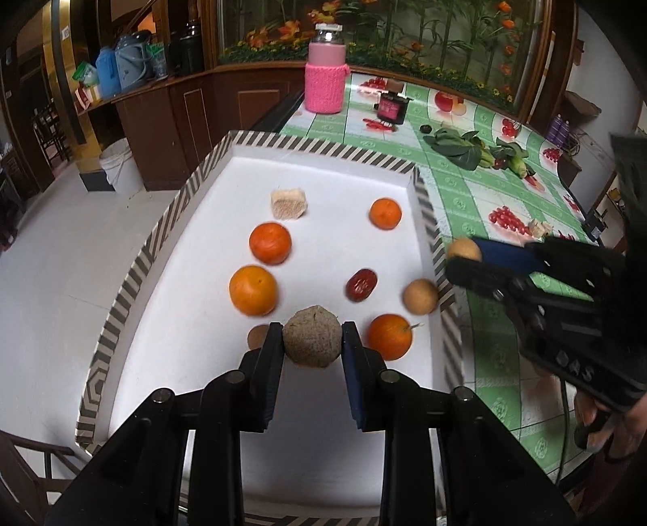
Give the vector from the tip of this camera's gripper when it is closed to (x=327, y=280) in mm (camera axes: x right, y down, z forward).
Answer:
(13, -23, 62)

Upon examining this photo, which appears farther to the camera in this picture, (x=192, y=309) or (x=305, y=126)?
(x=305, y=126)

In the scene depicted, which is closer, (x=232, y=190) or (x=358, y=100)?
(x=232, y=190)

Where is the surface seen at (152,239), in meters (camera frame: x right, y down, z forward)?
(-0.117, -0.019, 0.156)

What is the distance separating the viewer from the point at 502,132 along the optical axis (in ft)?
1.476

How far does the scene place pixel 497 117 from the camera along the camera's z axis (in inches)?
16.97

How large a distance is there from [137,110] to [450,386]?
162.8cm

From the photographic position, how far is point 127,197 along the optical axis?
4.543 feet

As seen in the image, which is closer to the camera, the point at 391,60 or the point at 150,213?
the point at 391,60

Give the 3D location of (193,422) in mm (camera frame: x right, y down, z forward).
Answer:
(-38, 51, 63)

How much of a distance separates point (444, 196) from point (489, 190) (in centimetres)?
11.7

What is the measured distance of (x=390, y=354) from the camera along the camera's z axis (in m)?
0.143

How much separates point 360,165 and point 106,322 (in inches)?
11.12

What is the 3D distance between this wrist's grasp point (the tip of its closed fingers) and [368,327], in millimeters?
59

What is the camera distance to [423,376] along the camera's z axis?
15.1cm

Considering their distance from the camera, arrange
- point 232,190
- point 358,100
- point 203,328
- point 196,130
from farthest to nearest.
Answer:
point 196,130 → point 358,100 → point 232,190 → point 203,328

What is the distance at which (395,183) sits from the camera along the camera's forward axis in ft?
0.899

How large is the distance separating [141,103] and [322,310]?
1512mm

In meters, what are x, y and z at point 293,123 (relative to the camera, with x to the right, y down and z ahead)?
(-0.031, -0.243, 0.377)

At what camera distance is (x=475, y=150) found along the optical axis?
32.9 cm

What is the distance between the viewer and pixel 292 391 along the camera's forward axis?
0.468 ft

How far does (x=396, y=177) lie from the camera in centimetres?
26.9

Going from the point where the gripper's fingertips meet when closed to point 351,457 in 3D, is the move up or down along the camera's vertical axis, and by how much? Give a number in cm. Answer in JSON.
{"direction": "down", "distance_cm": 8.4}

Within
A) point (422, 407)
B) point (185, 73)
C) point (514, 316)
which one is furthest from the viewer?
point (185, 73)

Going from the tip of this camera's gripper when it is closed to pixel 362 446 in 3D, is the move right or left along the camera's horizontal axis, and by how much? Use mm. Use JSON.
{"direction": "right", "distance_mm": 32}

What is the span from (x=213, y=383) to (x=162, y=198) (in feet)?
5.453

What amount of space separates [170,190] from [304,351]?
1.688 m
